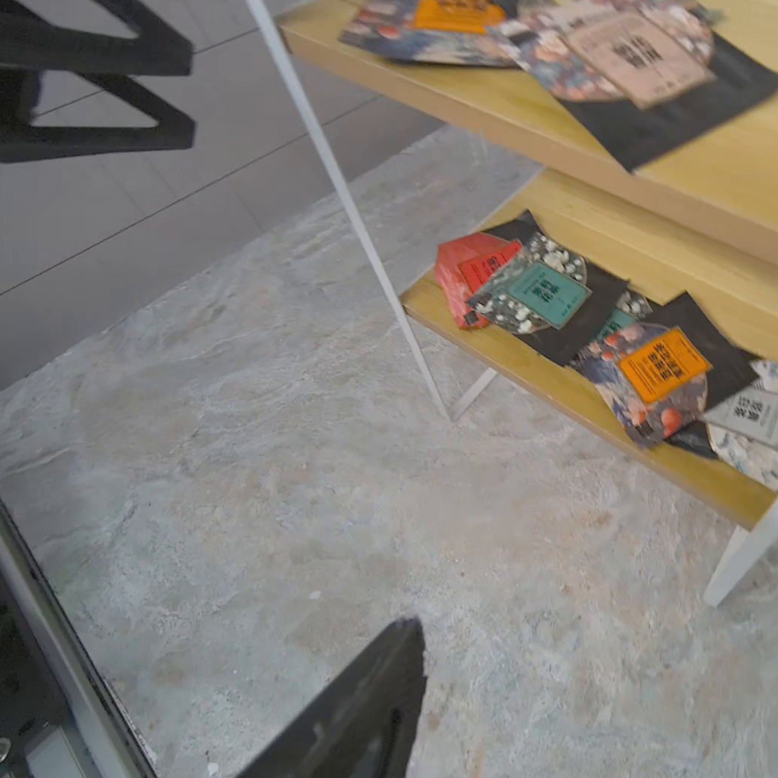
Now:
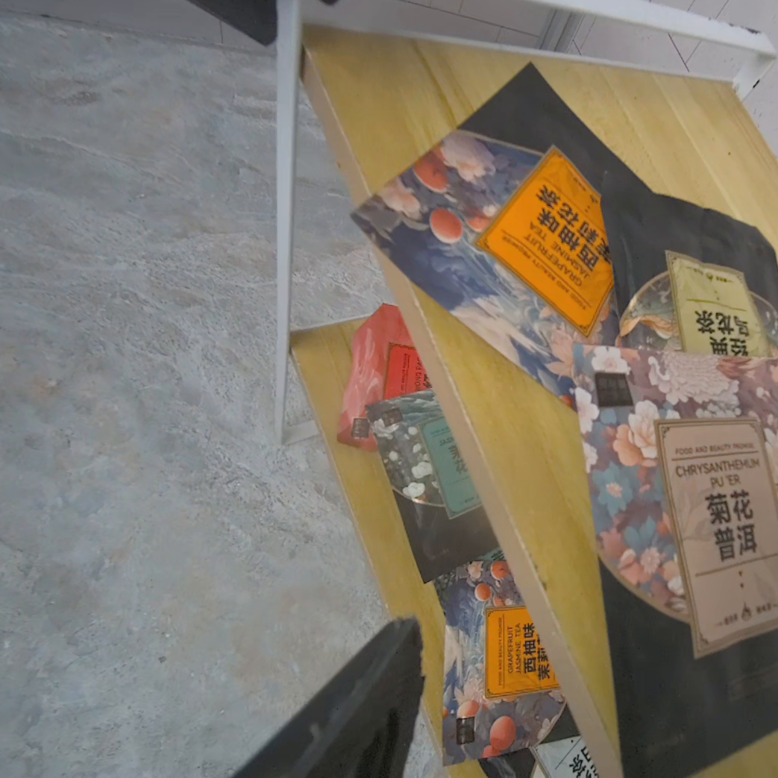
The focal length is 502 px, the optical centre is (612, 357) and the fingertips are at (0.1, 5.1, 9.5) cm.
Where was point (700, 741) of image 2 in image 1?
[666, 139]
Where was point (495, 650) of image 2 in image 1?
[636, 379]
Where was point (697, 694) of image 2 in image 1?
[651, 122]
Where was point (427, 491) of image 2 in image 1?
[533, 322]
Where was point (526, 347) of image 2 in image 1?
[465, 55]
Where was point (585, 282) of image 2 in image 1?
[484, 16]
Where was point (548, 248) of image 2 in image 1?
[453, 13]
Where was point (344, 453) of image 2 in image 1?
[471, 336]
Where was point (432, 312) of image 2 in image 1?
[408, 69]
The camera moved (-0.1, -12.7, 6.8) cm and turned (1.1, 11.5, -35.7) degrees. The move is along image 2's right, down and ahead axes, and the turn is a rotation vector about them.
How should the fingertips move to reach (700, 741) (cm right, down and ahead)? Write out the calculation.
Match in image 1: (666, 139)
Lens distortion: small
Corrected for the turn = (666, 139) rotated by (-1.1, -11.5, 35.7) degrees = (682, 195)
Disparity in y = 195 - 741 = -546 px
Pixels from centre = 195 - 357 = -162 px
Depth = (focal length * move down - pixels from centre * move ahead) / disparity = (502 * (-12.7) - (-162) * 6.8) / (-546) = (-6375.4 - (-1101.6)) / (-546) = -5273.8 / (-546) = 9.7 cm
Right of the camera ≈ 1.7 cm
Down from the camera ≈ 6.9 cm
Offset = (right, down, depth) - fingertips = (1.7, 6.9, 9.7) - (0.1, 5.1, 9.5) = (1.6, 1.8, 0.2) cm
Would closing now pinch that exact spot? maybe
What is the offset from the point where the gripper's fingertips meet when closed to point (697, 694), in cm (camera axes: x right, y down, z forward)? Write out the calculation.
Match in image 1: (651, 122)
Lens distortion: small, but non-square pixels can throw off triangulation
Depth by eye ≈ 11.0 cm
Right of the camera ≈ 1.9 cm
Down from the camera ≈ 6.9 cm
Offset = (right, down, depth) - fingertips = (1.9, 6.9, 11.0) - (0.1, 5.1, 9.5) = (1.8, 1.8, 1.5) cm
Would closing now pinch that exact spot? no
